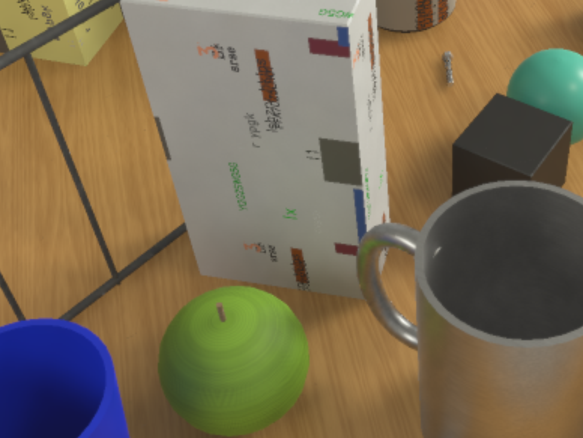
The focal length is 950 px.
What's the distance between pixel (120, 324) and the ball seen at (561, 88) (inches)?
10.0

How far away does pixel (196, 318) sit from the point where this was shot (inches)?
16.0

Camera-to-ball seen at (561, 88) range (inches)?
19.3

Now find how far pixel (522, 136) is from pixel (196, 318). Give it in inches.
7.4

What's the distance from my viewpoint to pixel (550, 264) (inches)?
15.3

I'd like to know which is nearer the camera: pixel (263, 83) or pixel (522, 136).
pixel (263, 83)

